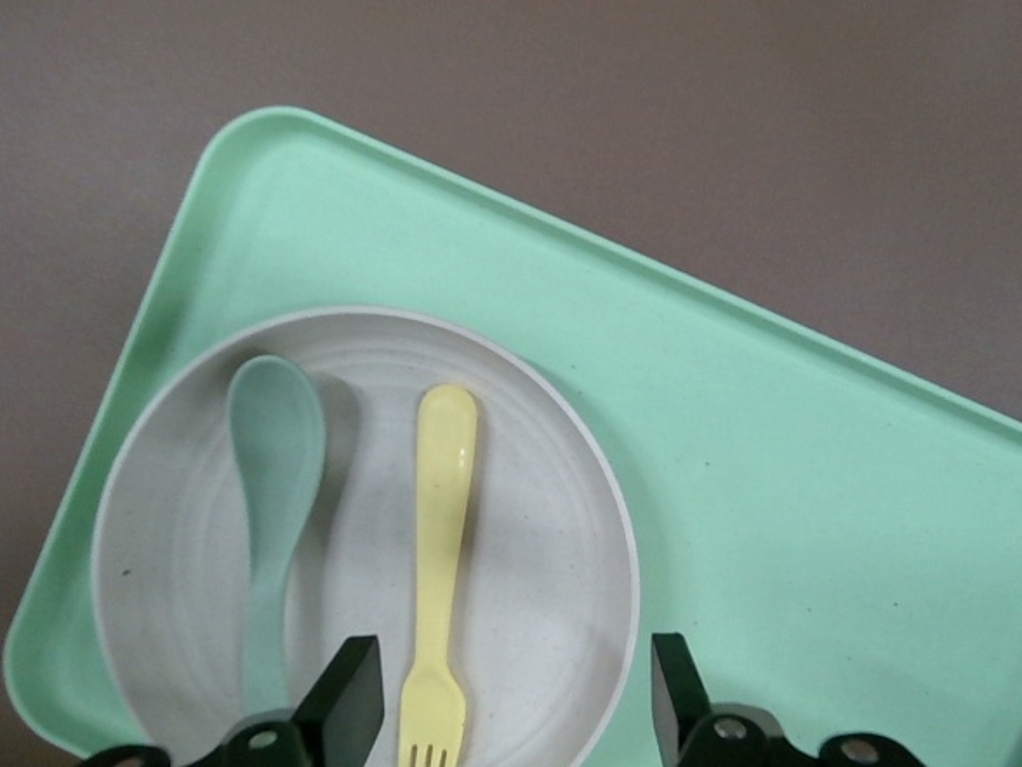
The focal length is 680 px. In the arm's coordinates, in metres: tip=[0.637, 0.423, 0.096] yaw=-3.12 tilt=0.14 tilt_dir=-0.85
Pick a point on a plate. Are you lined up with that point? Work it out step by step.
Plate: pixel (546, 590)
Going straight down, the gripper lands at: (551, 576)
Gap right in the picture ≈ -0.002 m
Gap up in the picture ≈ -0.005 m
Picture right, in the arm's axes = (cos(yaw), sin(yaw)) = (cos(-3.12), sin(-3.12)) = (-1.000, -0.022)
Picture up, in the arm's axes = (-sin(yaw), cos(yaw)) = (0.022, -1.000)
Move = gap right × picture right + gap up × picture up = -0.002 × (-1.000, -0.022) + (-0.005) × (0.022, -1.000) = (0.002, 0.005) m
Target = tip + move = (0.637, 0.423) + (0.002, 0.005) = (0.639, 0.428) m
Distance to move = √(0.002² + 0.005²) = 0.005 m
Lined up (within 0.02 m)? 0.005 < 0.02, so yes
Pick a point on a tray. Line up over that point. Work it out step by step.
Tray: pixel (875, 555)
Going straight down, the gripper lands at: (551, 576)
Gap right in the picture ≈ 0.120 m
Gap up in the picture ≈ 0.007 m
Picture right, in the arm's axes = (cos(yaw), sin(yaw)) = (cos(-3.12), sin(-3.12)) = (-1.000, -0.022)
Picture up, in the arm's axes = (-sin(yaw), cos(yaw)) = (0.022, -1.000)
Move = gap right × picture right + gap up × picture up = 0.120 × (-1.000, -0.022) + 0.007 × (0.022, -1.000) = (-0.120, -0.010) m
Target = tip + move = (0.637, 0.423) + (-0.120, -0.010) = (0.517, 0.413) m
Distance to move = √((-0.120)² + (-0.010)²) = 0.120 m
Already lined up (within 0.02 m)? 0.120 ≥ 0.02, so no
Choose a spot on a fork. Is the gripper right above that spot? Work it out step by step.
Fork: pixel (435, 705)
Going straight down, the gripper lands at: (551, 576)
Gap right in the picture ≈ -0.045 m
Gap up in the picture ≈ -0.048 m
Picture right, in the arm's axes = (cos(yaw), sin(yaw)) = (cos(-3.12), sin(-3.12)) = (-1.000, -0.022)
Picture up, in the arm's axes = (-sin(yaw), cos(yaw)) = (0.022, -1.000)
Move = gap right × picture right + gap up × picture up = -0.045 × (-1.000, -0.022) + (-0.048) × (0.022, -1.000) = (0.044, 0.049) m
Target = tip + move = (0.637, 0.423) + (0.044, 0.049) = (0.681, 0.472) m
Distance to move = √(0.044² + 0.049²) = 0.066 m
Lined up (within 0.02 m)? 0.066 ≥ 0.02, so no
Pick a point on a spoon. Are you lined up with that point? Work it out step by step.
Spoon: pixel (275, 413)
Going straight down, the gripper lands at: (551, 576)
Gap right in the picture ≈ -0.097 m
Gap up in the picture ≈ 0.063 m
Picture right, in the arm's axes = (cos(yaw), sin(yaw)) = (cos(-3.12), sin(-3.12)) = (-1.000, -0.022)
Picture up, in the arm's axes = (-sin(yaw), cos(yaw)) = (0.022, -1.000)
Move = gap right × picture right + gap up × picture up = -0.097 × (-1.000, -0.022) + 0.063 × (0.022, -1.000) = (0.098, -0.061) m
Target = tip + move = (0.637, 0.423) + (0.098, -0.061) = (0.735, 0.362) m
Distance to move = √(0.098² + (-0.061)²) = 0.115 m
Lined up (within 0.02 m)? 0.115 ≥ 0.02, so no
